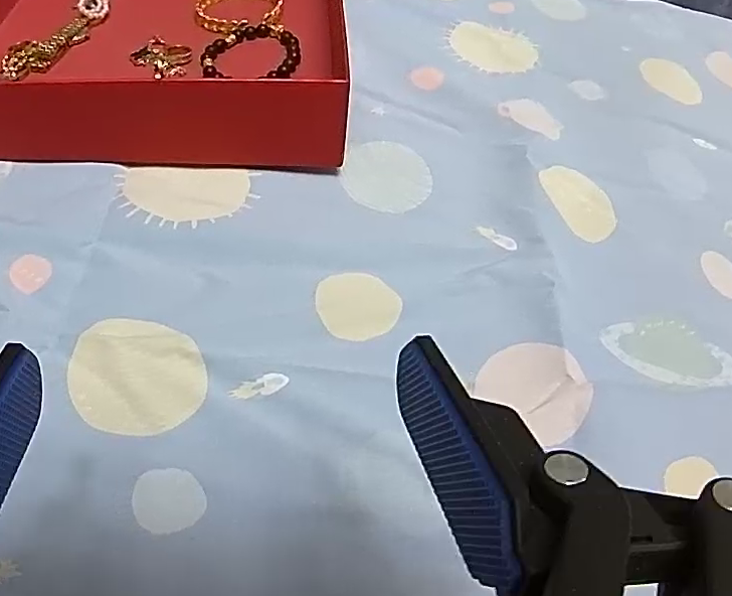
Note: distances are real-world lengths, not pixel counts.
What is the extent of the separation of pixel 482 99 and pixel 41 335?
0.871 feet

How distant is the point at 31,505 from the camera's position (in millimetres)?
180

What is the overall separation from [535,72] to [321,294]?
223 millimetres

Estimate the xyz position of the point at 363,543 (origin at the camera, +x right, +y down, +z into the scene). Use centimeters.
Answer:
(0.3, 8.1, 19.5)

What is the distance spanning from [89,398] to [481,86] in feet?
0.900

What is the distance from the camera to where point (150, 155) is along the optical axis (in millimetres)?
274

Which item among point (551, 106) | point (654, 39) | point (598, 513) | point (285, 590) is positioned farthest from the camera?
point (654, 39)

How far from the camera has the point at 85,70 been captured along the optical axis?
0.321 m

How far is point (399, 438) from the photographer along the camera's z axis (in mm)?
219

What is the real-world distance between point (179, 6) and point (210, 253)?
8.71 inches

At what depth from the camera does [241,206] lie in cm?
27.4

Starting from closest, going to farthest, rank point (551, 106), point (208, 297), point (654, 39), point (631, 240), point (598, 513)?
point (598, 513)
point (208, 297)
point (631, 240)
point (551, 106)
point (654, 39)

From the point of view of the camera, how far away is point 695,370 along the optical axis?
0.822ft

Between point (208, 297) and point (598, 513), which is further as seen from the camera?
point (208, 297)

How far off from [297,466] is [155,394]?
0.057 metres

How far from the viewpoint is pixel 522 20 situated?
413 millimetres

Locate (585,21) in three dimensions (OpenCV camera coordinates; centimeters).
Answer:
(18.0, -19.9, 42.4)

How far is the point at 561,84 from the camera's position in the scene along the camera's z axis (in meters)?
0.366

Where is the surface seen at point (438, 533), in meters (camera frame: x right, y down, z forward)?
(0.028, 0.079, 0.200)

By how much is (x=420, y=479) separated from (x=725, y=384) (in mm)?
151

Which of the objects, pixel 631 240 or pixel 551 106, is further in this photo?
pixel 551 106

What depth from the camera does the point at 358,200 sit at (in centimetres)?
28.6

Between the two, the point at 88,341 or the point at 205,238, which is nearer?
the point at 88,341
